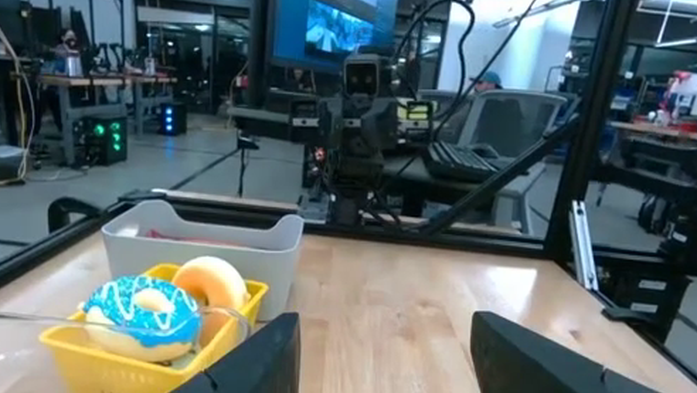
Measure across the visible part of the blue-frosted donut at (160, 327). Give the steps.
Physical size ≈ 7.9 cm
Edge pixels: (103, 286), (197, 335)
Size in the image = sqrt((197 - 103)^2 + (335 - 286)^2) = 106 px
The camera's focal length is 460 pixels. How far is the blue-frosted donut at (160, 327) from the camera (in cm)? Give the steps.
Depth = focal length * physical size / size in the image = 460 * 7.9 / 106 = 34.3 cm
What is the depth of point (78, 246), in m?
0.607
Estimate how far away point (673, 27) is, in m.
4.076
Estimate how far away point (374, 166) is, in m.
0.717
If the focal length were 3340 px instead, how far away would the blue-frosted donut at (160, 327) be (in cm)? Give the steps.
Depth = focal length * physical size / size in the image = 3340 * 7.9 / 106 = 248.9 cm
